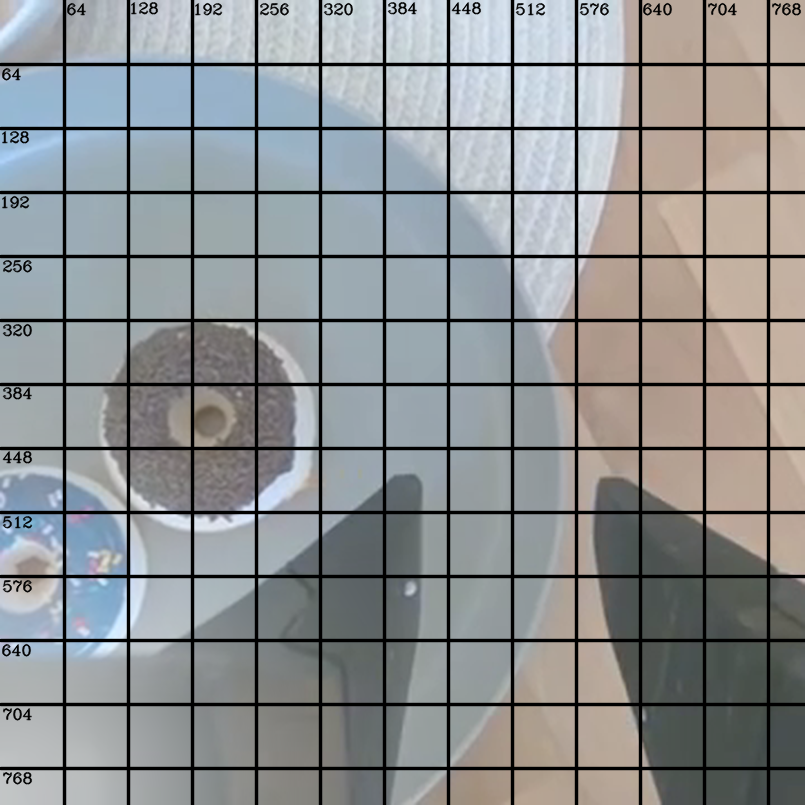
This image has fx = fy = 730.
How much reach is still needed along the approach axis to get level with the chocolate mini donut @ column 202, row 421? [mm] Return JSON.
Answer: {"result_mm": 62}
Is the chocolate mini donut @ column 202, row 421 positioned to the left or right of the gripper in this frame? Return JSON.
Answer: {"result": "left"}
